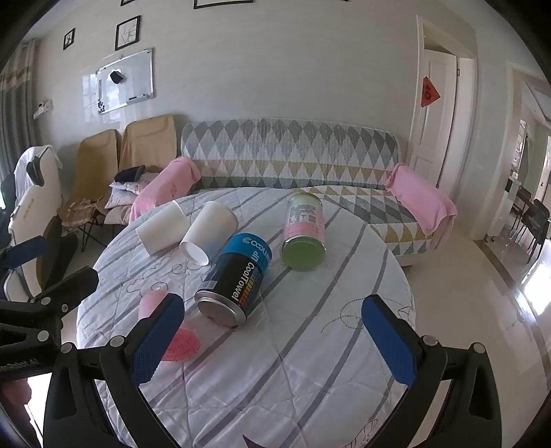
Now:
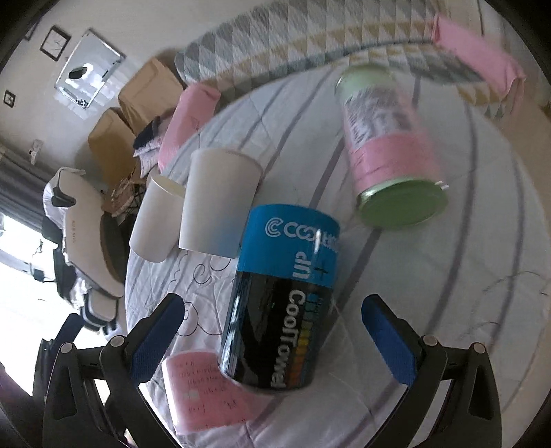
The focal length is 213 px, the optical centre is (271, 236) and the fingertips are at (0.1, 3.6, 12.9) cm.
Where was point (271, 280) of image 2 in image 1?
[241, 256]
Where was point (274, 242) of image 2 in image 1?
[246, 244]
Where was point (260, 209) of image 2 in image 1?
[241, 234]
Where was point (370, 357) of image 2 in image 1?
[279, 322]
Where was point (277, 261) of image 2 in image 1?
[246, 250]
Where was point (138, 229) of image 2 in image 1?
[151, 223]
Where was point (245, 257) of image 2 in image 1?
[231, 247]
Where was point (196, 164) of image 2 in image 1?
[210, 205]
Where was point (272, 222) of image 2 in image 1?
[246, 238]
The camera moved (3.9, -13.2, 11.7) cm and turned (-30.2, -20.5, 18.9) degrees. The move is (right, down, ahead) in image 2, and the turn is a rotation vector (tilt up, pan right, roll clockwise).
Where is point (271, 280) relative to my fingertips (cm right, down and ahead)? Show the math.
Same point in image 1: (241, 256)
Lens distortion: small
Corrected for the turn = (241, 256) rotated by (30.2, 20.5, -18.9) degrees = (308, 134)
Parallax in y = 134 - 280 = -146 px
Pixels from centre = 134 - 236 = -102 px
Depth = (focal length * move down - pixels from centre * move ahead) / parallax = (213 * (-13.2) - (-102) * 11.7) / (-146) = (-2811.6 - (-1193.4)) / (-146) = -1618.2 / (-146) = 11.1 cm
Right of the camera = (x - centre x) * depth / focal length = (271 - 271) * 11.1 / 213 = 0.0 cm
Down from the camera = (y - centre y) * depth / focal length = (280 - 236) * 11.1 / 213 = 2.3 cm
From the fingertips = (right, down, depth) - fingertips = (0.0, 2.3, 11.1) - (0.1, 3.6, 12.9) = (-0.1, -1.3, -1.8) cm
Would the fingertips close on that exact spot? maybe
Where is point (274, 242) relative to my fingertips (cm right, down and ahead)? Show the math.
Same point in image 1: (246, 244)
Lens distortion: small
Corrected for the turn = (246, 244) rotated by (30.2, 20.5, -18.9) degrees = (309, 117)
Parallax in y = 117 - 242 = -125 px
Pixels from centre = 117 - 236 = -119 px
Depth = (focal length * move down - pixels from centre * move ahead) / parallax = (213 * (-13.2) - (-119) * 11.7) / (-125) = (-2811.6 - (-1392.3)) / (-125) = -1419.3 / (-125) = 11.4 cm
Right of the camera = (x - centre x) * depth / focal length = (274 - 271) * 11.4 / 213 = 0.2 cm
Down from the camera = (y - centre y) * depth / focal length = (242 - 236) * 11.4 / 213 = 0.3 cm
From the fingertips = (right, down, depth) - fingertips = (0.2, 0.3, 11.4) - (0.1, 3.6, 12.9) = (0.1, -3.3, -1.5) cm
Would the fingertips close on that exact spot? no
